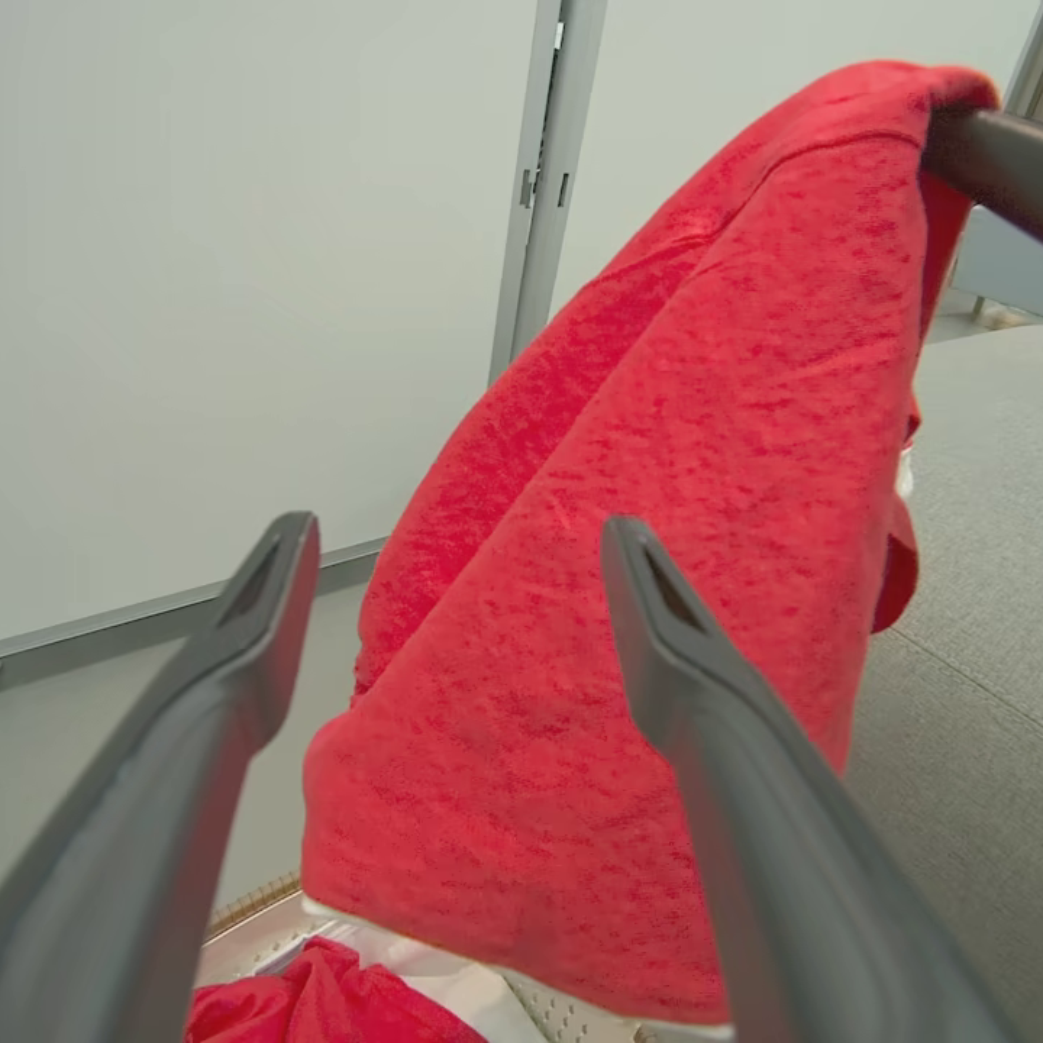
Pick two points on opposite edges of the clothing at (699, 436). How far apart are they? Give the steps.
Actual size ~ 21.0 cm
Edges: (490, 964), (845, 70)
Size in pixels = sqrt((845 - 490)**2 + (964 - 70)**2) = 962 px
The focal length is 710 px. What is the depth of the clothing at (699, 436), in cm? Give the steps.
Depth = focal length * actual size / size in pixels = 710 * 21.0 / 962 = 15.5 cm
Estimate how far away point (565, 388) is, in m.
0.173
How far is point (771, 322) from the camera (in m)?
0.139
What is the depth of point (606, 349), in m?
0.166
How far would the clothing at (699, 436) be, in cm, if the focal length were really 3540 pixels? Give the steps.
Depth = focal length * actual size / size in pixels = 3540 * 21.0 / 962 = 77.3 cm
